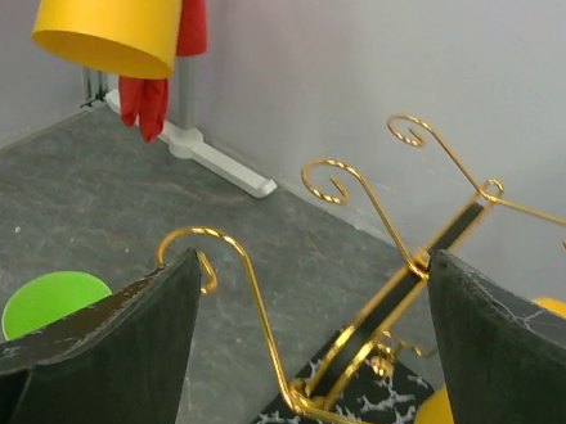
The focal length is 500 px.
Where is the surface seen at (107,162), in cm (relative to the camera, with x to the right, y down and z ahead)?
(-28.0, -7.9, 82.2)

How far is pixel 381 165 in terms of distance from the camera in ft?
2.42

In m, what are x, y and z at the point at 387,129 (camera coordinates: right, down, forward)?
(0.150, -0.118, 0.705)

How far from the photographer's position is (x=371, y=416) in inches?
21.73

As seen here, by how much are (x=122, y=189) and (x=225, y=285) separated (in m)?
0.24

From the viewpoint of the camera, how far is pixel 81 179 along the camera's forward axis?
78.3 cm

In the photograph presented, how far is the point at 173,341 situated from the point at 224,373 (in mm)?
486

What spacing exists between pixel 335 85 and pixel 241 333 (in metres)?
0.36

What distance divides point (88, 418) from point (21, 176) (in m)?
0.77

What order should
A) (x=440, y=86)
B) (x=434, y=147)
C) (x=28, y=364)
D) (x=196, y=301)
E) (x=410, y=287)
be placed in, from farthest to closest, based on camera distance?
(x=434, y=147) → (x=440, y=86) → (x=410, y=287) → (x=196, y=301) → (x=28, y=364)

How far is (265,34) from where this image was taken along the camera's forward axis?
732 millimetres

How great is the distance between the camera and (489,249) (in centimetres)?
72.2

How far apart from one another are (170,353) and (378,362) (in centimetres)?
51.7

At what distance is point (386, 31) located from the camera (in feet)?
2.09

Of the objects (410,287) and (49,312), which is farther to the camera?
(49,312)

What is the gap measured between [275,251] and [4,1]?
547 mm

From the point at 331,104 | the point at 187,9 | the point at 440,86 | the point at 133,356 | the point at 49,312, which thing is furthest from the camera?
the point at 331,104

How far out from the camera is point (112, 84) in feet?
3.20

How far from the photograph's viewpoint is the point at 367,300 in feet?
2.31

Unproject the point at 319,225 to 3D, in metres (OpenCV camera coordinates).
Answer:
(0.059, 0.021, 0.800)

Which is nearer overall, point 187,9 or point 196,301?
point 196,301

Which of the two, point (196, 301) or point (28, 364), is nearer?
point (28, 364)

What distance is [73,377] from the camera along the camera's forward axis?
0.245 ft
